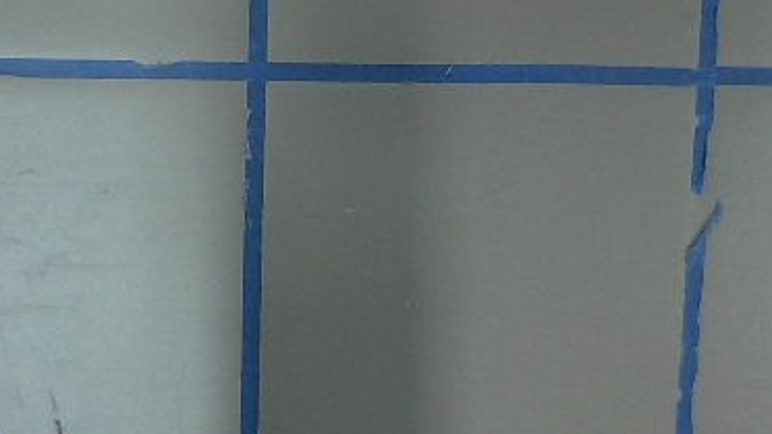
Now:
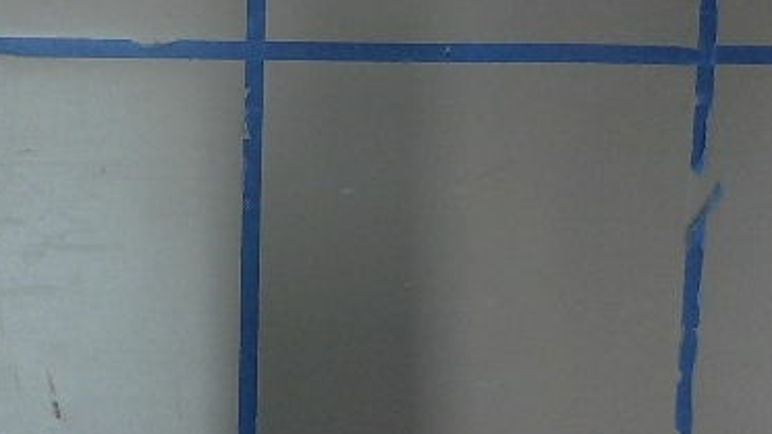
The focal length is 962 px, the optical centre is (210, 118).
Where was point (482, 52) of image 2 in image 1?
[483, 73]
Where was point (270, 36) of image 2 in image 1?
[272, 57]
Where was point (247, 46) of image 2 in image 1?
[249, 67]
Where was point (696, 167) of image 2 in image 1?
[696, 187]
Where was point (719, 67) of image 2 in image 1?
[719, 88]
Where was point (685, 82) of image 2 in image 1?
[686, 102]
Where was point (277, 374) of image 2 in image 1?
[278, 393]
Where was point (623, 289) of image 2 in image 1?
[624, 308]
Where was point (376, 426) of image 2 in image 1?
out of view
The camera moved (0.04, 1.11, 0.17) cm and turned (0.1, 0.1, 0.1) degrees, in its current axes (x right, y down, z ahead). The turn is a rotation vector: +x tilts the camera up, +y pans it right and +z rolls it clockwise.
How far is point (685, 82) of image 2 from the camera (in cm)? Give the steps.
Match in image 1: (686, 102)
Lens distortion: small
With the camera's turn undone = (686, 102) rotated by (-0.1, -0.1, -0.1) degrees = (684, 103)
Parallax in y = 103 - 82 = 21 px
Pixels from centre = 103 - 118 = -15 px
Depth = (focal length * move down - pixels from centre * move ahead) / parallax = (962 * 1.11 - (-15) * 0.17) / 21 = (1067.82 - (-2.55)) / 21 = 1070.37 / 21 = 51.0 cm
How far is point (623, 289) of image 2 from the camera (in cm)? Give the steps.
Match in image 1: (624, 308)
Lens distortion: small
With the camera's turn undone = (624, 308) rotated by (-0.1, -0.1, -0.1) degrees = (622, 309)
Parallax in y = 309 - 289 = 20 px
Pixels from centre = 309 - 118 = 191 px
Depth = (focal length * move down - pixels from centre * move ahead) / parallax = (962 * 1.11 - 191 * 0.17) / 20 = (1067.82 - 32.47) / 20 = 1035.35 / 20 = 51.8 cm
